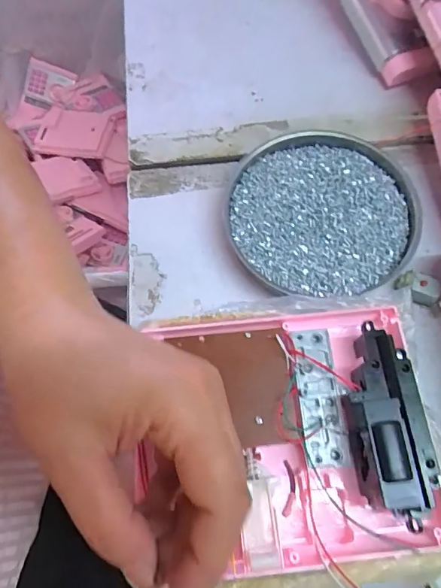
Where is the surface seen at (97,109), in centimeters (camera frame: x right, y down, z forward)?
(-30.0, -45.0, 104.7)

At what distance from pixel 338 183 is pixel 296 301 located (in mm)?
107

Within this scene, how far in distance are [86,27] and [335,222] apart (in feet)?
3.561

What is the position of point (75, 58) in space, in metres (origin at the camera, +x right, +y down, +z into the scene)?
(-0.390, -0.635, 1.157)

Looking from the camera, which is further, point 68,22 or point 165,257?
point 68,22

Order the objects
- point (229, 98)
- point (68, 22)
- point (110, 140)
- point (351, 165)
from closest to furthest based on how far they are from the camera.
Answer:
1. point (351, 165)
2. point (229, 98)
3. point (110, 140)
4. point (68, 22)

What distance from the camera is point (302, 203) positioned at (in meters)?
0.317

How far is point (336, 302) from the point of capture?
0.881 ft

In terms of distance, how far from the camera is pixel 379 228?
307mm

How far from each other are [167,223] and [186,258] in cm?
3.3

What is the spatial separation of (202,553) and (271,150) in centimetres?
27.6

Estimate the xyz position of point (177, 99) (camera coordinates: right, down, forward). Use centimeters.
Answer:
(-3.7, -17.1, 37.7)

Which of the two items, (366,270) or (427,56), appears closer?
(366,270)

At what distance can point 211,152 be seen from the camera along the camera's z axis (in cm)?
35.1

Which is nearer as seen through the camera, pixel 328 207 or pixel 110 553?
pixel 110 553

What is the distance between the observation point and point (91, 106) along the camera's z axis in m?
1.052

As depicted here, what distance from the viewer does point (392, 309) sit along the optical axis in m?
0.263

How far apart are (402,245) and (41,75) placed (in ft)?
3.892

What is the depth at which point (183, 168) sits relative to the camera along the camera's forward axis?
0.351m

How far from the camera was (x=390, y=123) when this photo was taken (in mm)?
355

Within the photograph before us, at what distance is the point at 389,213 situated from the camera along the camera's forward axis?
311 mm

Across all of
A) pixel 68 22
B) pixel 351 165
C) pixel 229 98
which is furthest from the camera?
pixel 68 22

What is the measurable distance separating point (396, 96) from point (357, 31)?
0.246 ft
